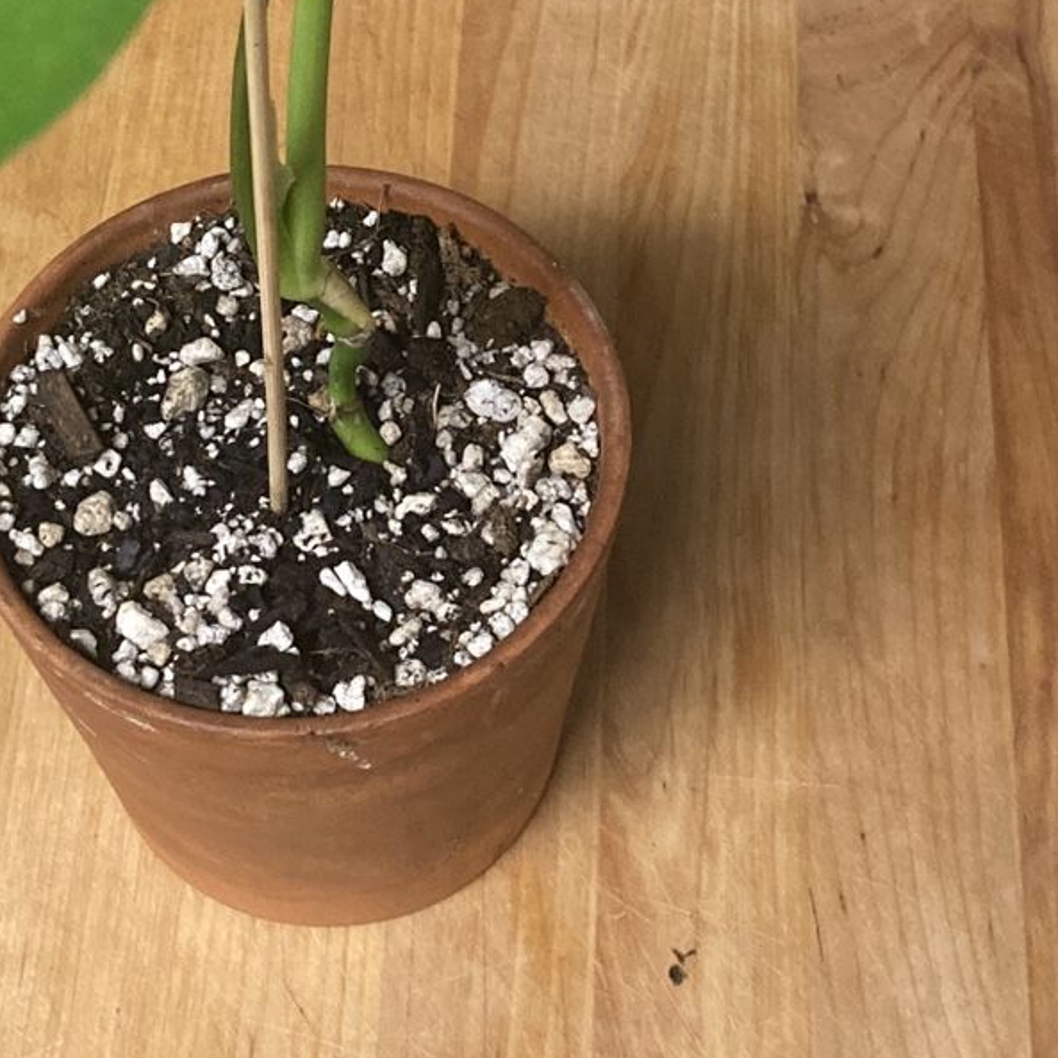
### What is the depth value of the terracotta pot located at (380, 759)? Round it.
It's about 54 cm away.

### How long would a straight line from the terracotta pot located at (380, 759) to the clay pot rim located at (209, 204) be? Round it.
Just about 12 cm.

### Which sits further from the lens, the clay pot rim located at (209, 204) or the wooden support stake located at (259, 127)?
That's the clay pot rim.

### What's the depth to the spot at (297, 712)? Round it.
It's 55 cm away.

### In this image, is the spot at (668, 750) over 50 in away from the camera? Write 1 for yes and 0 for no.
0

